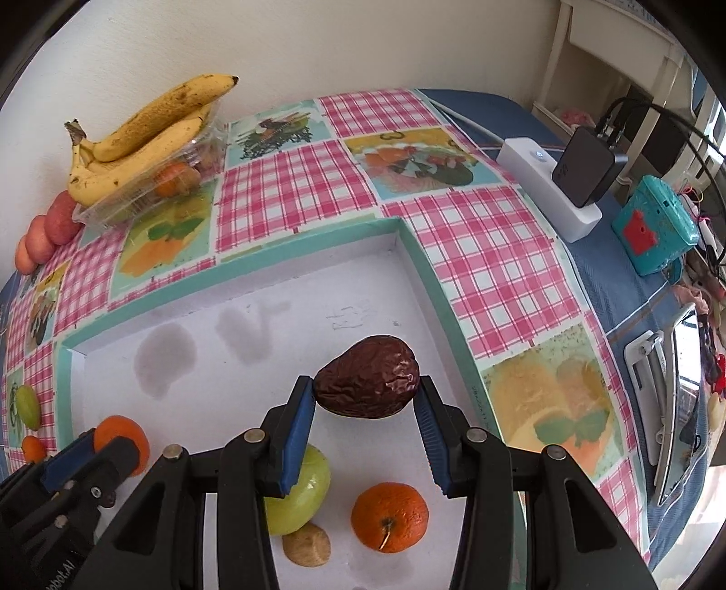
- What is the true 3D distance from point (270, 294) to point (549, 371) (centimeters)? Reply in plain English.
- The distance from point (270, 294) to point (549, 371) is 18.5 cm.
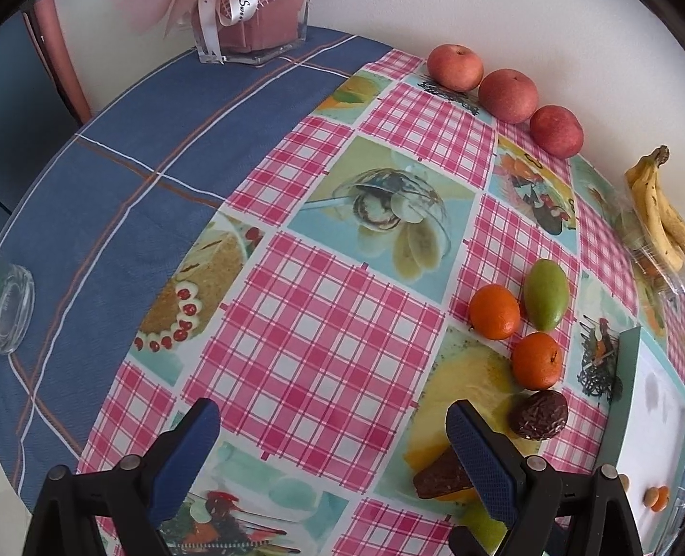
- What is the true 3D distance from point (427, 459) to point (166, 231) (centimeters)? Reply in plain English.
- The distance from point (427, 459) to point (166, 231) is 23.1 cm.
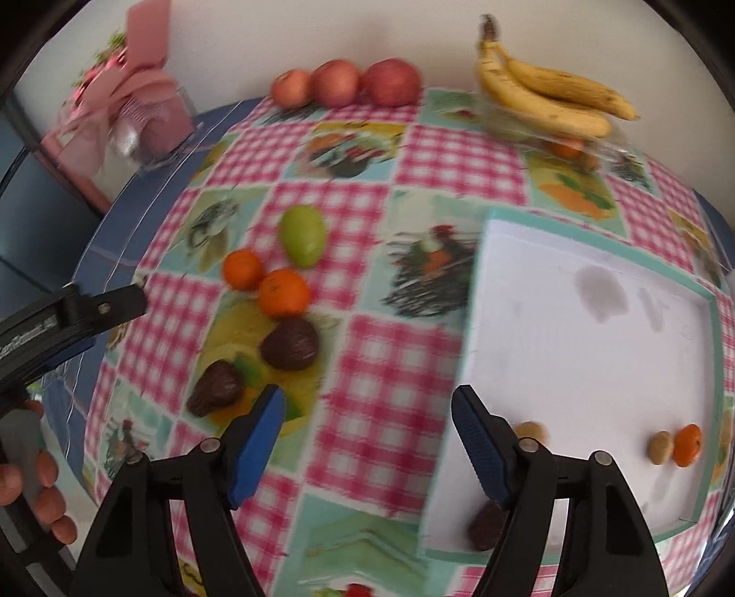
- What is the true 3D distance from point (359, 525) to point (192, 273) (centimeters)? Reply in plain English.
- The distance from point (359, 525) to point (192, 273) is 26.4 cm.
